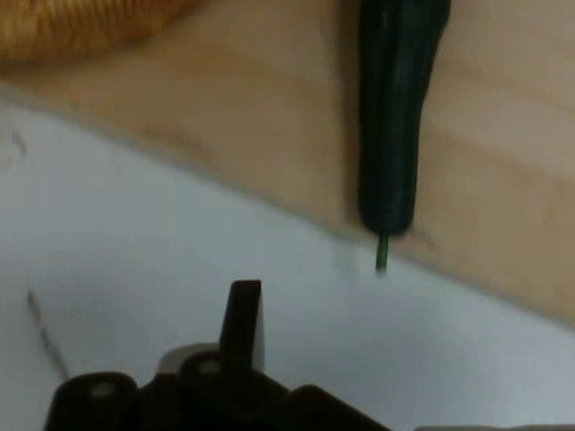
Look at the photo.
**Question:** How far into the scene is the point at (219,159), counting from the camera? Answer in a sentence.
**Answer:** The point at (219,159) is at a depth of 305 mm.

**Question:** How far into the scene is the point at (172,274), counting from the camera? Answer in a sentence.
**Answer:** The point at (172,274) is at a depth of 296 mm.

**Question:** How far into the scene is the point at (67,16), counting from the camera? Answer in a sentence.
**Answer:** The point at (67,16) is at a depth of 241 mm.

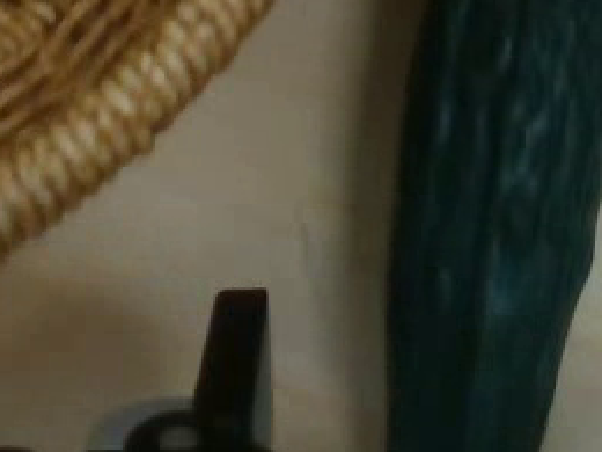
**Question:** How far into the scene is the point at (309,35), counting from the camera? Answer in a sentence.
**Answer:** The point at (309,35) is at a depth of 254 mm.

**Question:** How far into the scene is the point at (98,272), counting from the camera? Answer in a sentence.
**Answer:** The point at (98,272) is at a depth of 246 mm.

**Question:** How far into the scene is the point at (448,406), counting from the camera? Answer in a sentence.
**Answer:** The point at (448,406) is at a depth of 213 mm.

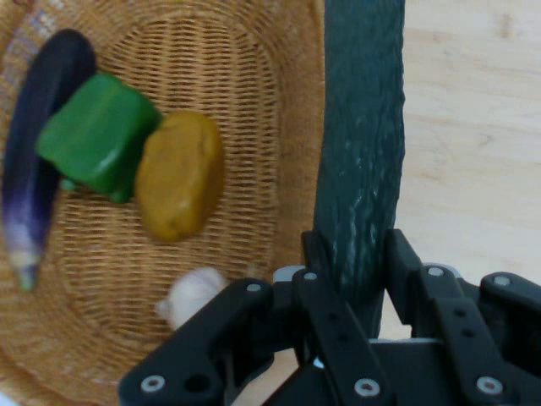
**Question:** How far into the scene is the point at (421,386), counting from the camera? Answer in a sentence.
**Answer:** The point at (421,386) is at a depth of 103 mm.

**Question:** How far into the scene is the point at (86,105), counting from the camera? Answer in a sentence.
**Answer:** The point at (86,105) is at a depth of 346 mm.

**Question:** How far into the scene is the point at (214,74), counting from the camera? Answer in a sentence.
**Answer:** The point at (214,74) is at a depth of 406 mm.

